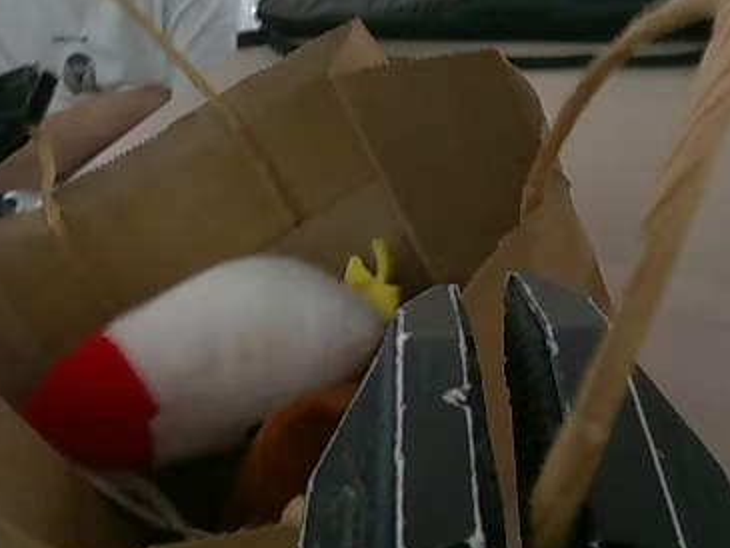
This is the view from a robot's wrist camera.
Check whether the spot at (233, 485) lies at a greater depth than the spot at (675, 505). Yes
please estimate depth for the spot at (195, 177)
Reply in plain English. Roughly 325 mm.
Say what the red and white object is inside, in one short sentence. The red and white object is inside a brown paper bag.
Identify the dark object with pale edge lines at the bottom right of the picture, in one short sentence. It is a gripper with two dark jaws.
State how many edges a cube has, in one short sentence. A cube has twelve edges.
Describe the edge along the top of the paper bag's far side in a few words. Jagged, with small zigzag teeth
